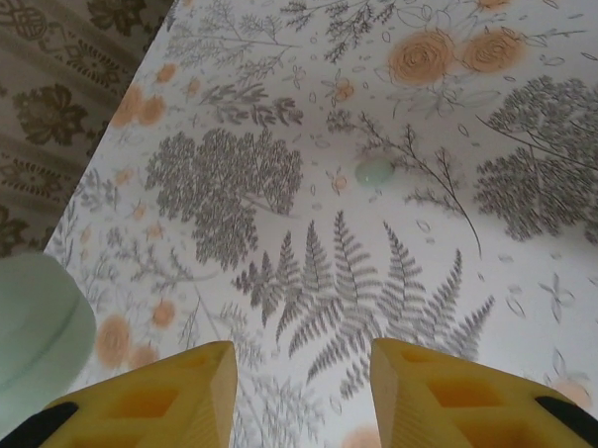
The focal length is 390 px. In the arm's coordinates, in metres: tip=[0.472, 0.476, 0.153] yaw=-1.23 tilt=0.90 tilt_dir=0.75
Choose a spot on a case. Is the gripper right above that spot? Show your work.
Case: at (24, 334)
Going straight down, the gripper lands at: (415, 355)
Gap right in the picture ~ -0.049 m
Gap up in the picture ~ 0.006 m
Picture right, in the arm's axes = (cos(yaw), sin(yaw)) = (cos(-1.23), sin(-1.23)) = (0.334, -0.942)
Picture up, in the arm's axes = (-sin(yaw), cos(yaw)) = (0.942, 0.334)
Move = gap right * picture right + gap up * picture up = -0.049 * (0.334, -0.942) + 0.006 * (0.942, 0.334) = (-0.011, 0.048) m
New position = tip + move = (0.472, 0.476) + (-0.011, 0.048) = (0.461, 0.524) m
Length of the move = sqrt((-0.011)**2 + 0.048**2) = 0.049 m
Lined up (within 0.02 m)? 0.049 >= 0.02, so no
